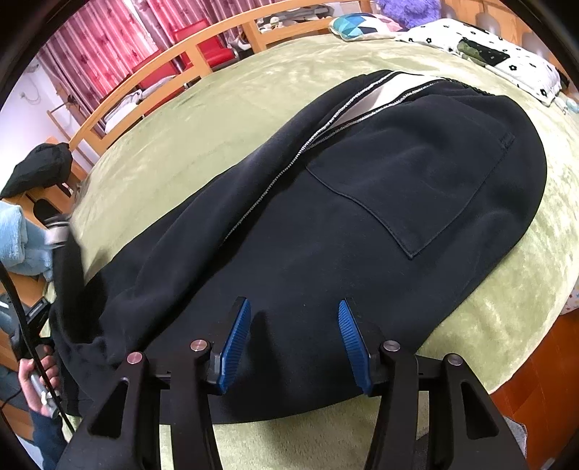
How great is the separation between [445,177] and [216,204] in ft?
0.668

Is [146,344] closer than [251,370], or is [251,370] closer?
[251,370]

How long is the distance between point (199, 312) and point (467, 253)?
221 millimetres

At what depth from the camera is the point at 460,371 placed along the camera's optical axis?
54mm

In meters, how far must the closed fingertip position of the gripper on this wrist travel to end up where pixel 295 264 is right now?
0.043

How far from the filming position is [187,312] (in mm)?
181

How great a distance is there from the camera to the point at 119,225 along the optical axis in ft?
1.130

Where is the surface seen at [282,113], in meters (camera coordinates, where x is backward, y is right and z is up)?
(-0.338, -0.020, 0.230)

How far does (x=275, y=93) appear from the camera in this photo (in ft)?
1.346

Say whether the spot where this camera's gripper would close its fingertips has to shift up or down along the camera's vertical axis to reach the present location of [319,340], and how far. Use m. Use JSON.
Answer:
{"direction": "down", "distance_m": 0.025}

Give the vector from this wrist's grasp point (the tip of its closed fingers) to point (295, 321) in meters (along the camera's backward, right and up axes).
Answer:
(-0.016, 0.000, -0.014)

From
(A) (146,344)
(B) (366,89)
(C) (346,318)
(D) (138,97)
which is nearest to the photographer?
(C) (346,318)

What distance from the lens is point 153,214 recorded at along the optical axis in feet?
1.012

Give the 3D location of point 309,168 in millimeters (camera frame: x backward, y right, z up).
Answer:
(-205, 15, 75)

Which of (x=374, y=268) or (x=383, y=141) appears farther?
(x=383, y=141)

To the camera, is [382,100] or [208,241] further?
[382,100]

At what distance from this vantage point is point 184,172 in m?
0.339

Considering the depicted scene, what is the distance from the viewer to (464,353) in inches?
4.30

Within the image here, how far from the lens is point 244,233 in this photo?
0.197 meters

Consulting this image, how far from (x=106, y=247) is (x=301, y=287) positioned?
0.411 meters

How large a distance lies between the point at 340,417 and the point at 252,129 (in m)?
0.398

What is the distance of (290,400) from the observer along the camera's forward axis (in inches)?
4.95

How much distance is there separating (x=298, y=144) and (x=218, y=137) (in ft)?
0.794

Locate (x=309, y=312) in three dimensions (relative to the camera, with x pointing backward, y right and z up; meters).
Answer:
(-0.146, 0.011, -0.045)

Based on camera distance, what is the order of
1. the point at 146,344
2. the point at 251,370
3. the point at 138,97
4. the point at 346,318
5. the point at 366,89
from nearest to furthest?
the point at 346,318 → the point at 251,370 → the point at 146,344 → the point at 366,89 → the point at 138,97

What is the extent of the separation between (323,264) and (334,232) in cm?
2.6

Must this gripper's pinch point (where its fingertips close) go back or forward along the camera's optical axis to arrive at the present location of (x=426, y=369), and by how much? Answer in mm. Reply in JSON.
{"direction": "back", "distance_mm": 65}
